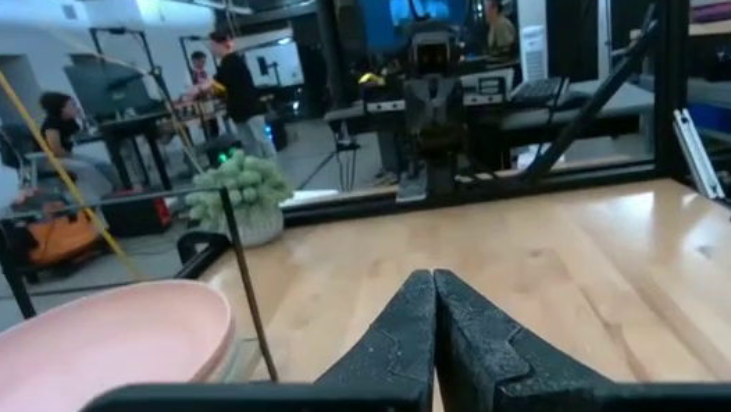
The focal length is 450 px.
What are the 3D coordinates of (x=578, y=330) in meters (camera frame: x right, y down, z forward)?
(0.181, 0.106, 0.367)

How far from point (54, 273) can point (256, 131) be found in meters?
1.870

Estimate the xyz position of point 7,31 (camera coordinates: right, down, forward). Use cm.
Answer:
(-321.4, -156.9, 429.6)

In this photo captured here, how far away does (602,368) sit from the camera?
32.1 centimetres

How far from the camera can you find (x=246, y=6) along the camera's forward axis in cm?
441.2

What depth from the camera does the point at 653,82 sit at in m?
0.666

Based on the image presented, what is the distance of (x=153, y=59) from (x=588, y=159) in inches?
180.13

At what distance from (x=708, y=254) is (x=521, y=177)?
1.026ft

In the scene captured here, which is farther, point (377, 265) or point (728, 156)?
point (728, 156)

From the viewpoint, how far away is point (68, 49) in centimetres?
445.4

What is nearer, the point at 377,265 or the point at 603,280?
the point at 603,280

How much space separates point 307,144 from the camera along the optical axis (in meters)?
4.386

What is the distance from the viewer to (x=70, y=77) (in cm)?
404.6

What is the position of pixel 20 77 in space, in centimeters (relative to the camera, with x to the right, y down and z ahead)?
(-313.9, -117.0, 432.6)

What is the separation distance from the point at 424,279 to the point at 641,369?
30.3 cm

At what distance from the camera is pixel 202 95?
411.4 centimetres

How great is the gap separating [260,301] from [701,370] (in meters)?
0.437

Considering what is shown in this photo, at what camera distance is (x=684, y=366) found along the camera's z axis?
0.995 ft

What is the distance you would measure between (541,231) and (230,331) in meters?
0.424

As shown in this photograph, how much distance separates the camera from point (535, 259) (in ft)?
1.648

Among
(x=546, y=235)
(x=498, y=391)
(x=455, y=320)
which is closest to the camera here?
(x=498, y=391)

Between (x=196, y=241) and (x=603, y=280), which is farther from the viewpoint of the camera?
(x=196, y=241)

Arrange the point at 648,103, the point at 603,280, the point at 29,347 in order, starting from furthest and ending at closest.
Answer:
the point at 648,103 → the point at 603,280 → the point at 29,347
